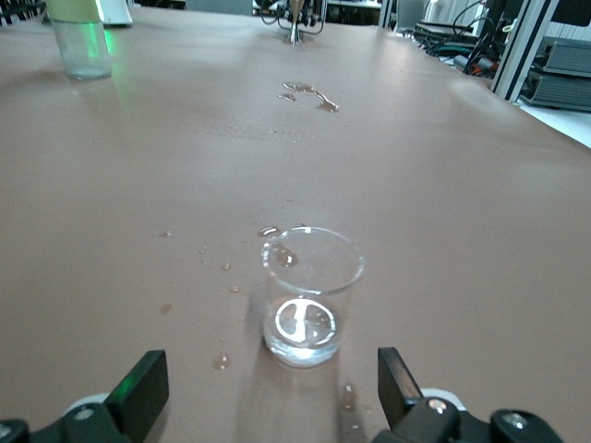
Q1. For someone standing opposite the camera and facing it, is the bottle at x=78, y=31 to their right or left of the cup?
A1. right

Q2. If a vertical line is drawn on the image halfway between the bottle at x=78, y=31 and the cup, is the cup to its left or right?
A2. right

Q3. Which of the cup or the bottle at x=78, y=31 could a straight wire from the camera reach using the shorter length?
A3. the cup

